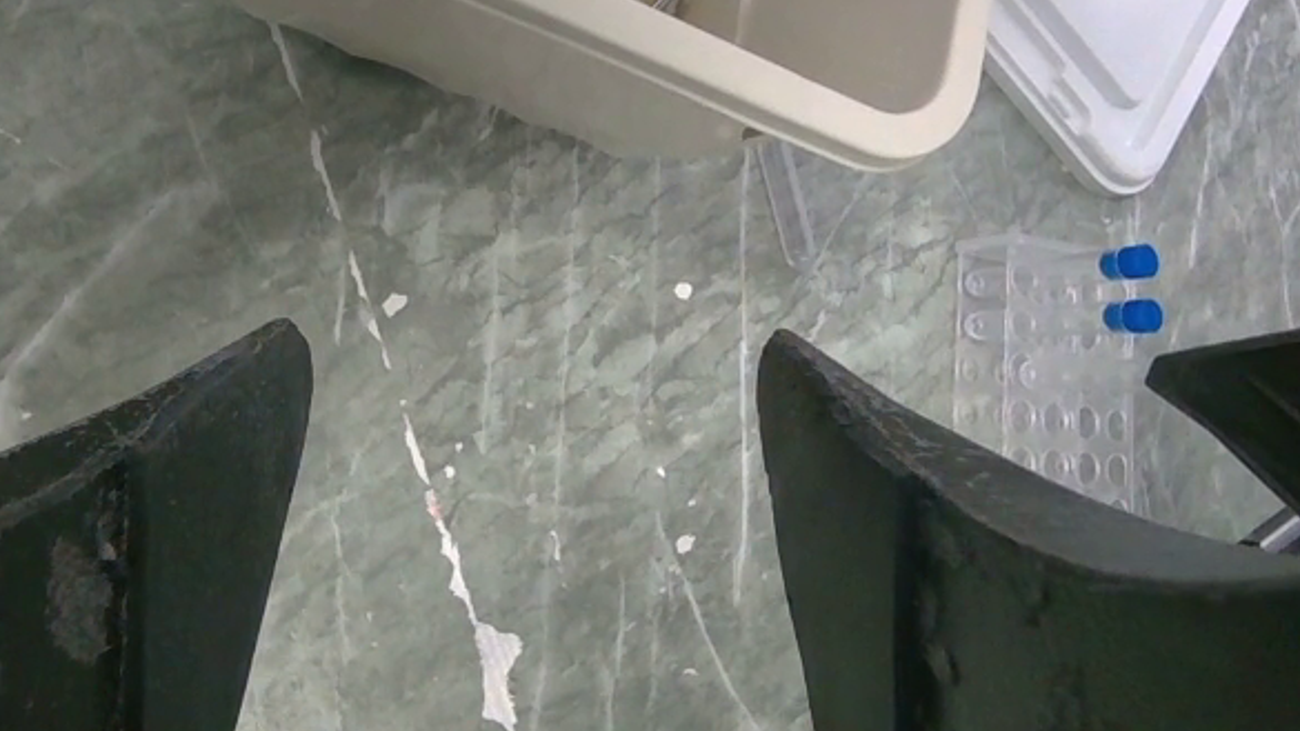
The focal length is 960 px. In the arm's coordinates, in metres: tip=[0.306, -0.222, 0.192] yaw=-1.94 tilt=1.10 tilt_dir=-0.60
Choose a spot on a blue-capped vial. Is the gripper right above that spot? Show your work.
Blue-capped vial: pixel (1132, 316)
Where the gripper would land: (322, 364)
Offset right in the picture: about 0.338 m
Offset up in the picture: about 0.026 m
Picture right, in the arm's axes = (cos(yaw), sin(yaw)) = (cos(-1.94), sin(-1.94)) = (-0.361, -0.933)
Picture up, in the arm's axes = (-sin(yaw), cos(yaw)) = (0.933, -0.361)
Move = offset right * picture right + offset up * picture up = 0.338 * (-0.361, -0.933) + 0.026 * (0.933, -0.361) = (-0.098, -0.325) m
Goal = tip + move = (0.306, -0.222) + (-0.098, -0.325) = (0.208, -0.547) m
Distance to move = sqrt((-0.098)^2 + (-0.325)^2) = 0.339 m
Lined up (within 0.02 m)? 0.339 >= 0.02, so no
